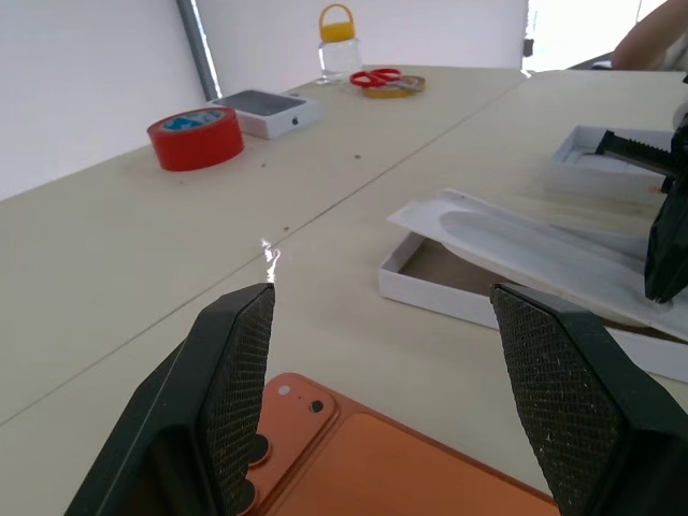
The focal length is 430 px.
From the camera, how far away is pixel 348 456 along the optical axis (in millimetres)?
177

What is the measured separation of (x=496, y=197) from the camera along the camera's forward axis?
1.178 feet

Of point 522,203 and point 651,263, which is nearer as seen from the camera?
point 651,263

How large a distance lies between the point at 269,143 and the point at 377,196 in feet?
0.77

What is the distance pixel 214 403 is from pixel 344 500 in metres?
0.12

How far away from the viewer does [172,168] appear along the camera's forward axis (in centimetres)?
52.6

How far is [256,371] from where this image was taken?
0.274 feet

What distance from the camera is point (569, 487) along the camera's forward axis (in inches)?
2.76

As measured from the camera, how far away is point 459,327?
24.0 cm

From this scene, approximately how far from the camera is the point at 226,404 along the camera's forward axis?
66 mm

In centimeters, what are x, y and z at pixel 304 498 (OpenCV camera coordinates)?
(-1.6, 9.3, 16.4)

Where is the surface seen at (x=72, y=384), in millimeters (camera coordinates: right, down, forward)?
(-160, 73, 246)

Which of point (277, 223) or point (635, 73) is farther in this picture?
point (635, 73)

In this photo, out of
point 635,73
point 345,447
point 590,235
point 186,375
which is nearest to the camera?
point 186,375

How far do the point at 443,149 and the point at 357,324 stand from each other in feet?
0.91

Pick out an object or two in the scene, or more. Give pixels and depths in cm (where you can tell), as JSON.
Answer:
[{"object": "lid", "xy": [602, 163]}, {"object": "white box", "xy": [430, 287], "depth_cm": 25.0}]

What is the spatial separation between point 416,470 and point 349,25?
30.89 inches

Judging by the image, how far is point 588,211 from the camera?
321 millimetres
